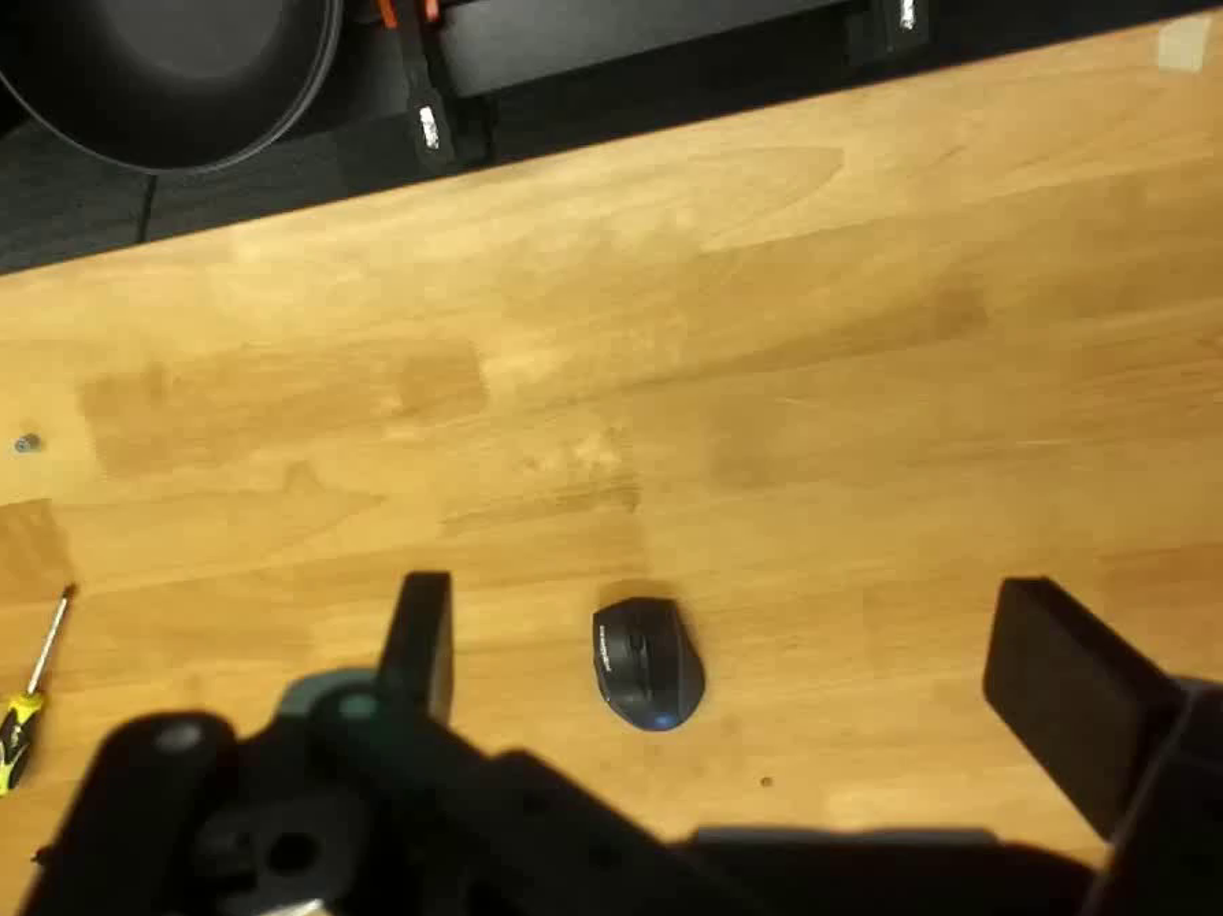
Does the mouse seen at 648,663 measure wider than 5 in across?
No.

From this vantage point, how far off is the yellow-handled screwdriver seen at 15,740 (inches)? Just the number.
29.7

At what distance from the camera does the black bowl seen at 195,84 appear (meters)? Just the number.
0.685

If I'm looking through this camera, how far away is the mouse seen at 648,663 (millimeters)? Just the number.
660

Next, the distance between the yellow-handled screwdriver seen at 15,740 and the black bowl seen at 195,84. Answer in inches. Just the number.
19.5

